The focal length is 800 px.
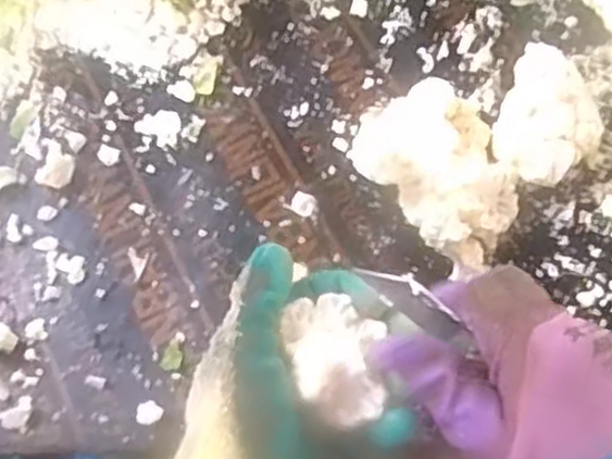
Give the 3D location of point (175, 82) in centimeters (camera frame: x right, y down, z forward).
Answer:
(-9.3, -10.7, 62.2)

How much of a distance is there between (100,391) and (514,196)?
29.6 centimetres

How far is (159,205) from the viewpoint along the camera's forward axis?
58.0cm

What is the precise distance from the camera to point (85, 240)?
22.63 inches

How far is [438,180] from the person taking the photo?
1.627ft

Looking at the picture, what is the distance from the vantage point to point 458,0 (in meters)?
0.631

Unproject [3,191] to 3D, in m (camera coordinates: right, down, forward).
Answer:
(-0.209, -0.024, 0.603)

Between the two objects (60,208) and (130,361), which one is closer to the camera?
(130,361)

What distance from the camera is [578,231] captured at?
20.62 inches

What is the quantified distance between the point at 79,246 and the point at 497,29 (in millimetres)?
344

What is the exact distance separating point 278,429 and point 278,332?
50 millimetres

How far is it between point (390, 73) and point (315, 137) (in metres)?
0.077

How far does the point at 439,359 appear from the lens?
32.3cm

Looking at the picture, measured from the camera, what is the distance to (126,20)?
2.126 feet

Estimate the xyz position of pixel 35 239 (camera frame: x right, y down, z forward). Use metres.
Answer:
(-0.182, 0.009, 0.582)

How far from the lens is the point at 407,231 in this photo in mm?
544

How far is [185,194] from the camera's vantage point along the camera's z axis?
581 millimetres

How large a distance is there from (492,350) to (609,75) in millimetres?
347

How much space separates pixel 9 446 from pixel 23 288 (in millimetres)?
107
